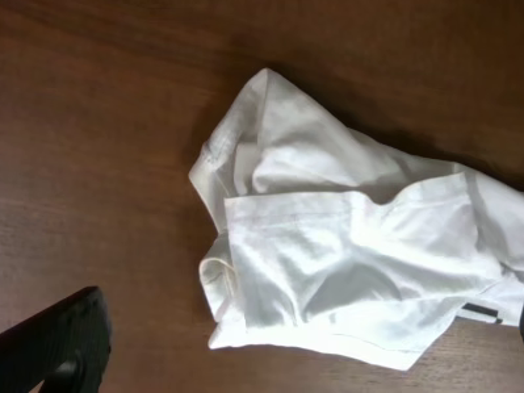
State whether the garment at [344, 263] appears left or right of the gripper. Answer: Right, judging by the image.
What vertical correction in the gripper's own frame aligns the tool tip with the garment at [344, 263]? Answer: It's 114 millimeters down in the gripper's frame.
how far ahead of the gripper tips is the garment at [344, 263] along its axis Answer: The garment at [344, 263] is 151 millimeters ahead.
